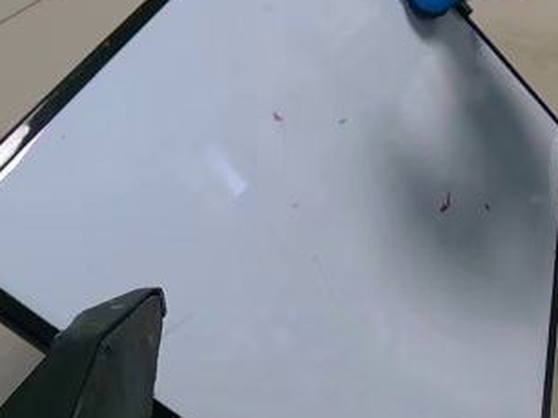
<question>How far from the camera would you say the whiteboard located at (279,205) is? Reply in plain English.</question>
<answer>The whiteboard located at (279,205) sits 22 cm from the camera.</answer>
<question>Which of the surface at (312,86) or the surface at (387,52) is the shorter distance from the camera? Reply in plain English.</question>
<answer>Weighing the surface at (312,86) against the surface at (387,52) for camera distance, the nearer is the surface at (312,86).</answer>
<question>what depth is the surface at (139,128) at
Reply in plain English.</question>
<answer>Measured from the camera, the surface at (139,128) is 20 cm away.</answer>
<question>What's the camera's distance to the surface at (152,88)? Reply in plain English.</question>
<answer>In camera coordinates, the surface at (152,88) has a depth of 21 cm.</answer>
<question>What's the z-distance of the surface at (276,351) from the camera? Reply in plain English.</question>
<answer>The distance from the camera to the surface at (276,351) is 19 cm.</answer>
